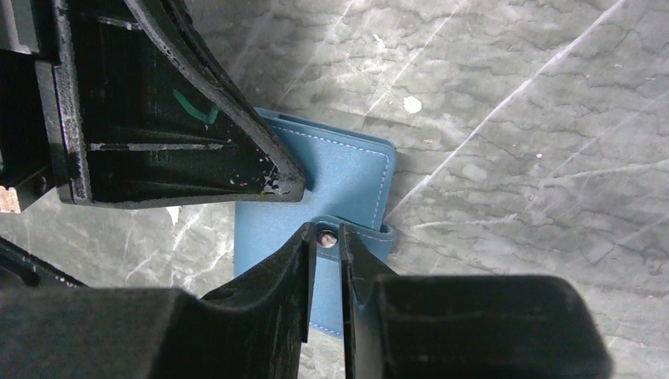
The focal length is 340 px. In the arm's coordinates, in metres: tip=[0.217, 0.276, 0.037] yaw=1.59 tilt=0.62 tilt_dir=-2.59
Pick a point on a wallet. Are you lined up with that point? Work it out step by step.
Wallet: pixel (347, 158)
Spot straight below the gripper: (333, 224)
Gap right in the picture: about 0.007 m
Gap up in the picture: about 0.030 m
Picture right, in the arm's axes = (cos(yaw), sin(yaw)) = (cos(1.59), sin(1.59)) = (-0.019, 1.000)
Picture up, in the arm's axes = (-sin(yaw), cos(yaw)) = (-1.000, -0.019)
Move = gap right * picture right + gap up * picture up = 0.007 * (-0.019, 1.000) + 0.030 * (-1.000, -0.019) = (-0.030, 0.006) m
New position = tip + move = (0.217, 0.276) + (-0.030, 0.006) = (0.187, 0.282) m
Length of the move = sqrt((-0.030)^2 + 0.006^2) = 0.031 m
Lined up (within 0.02 m)? 0.031 >= 0.02, so no
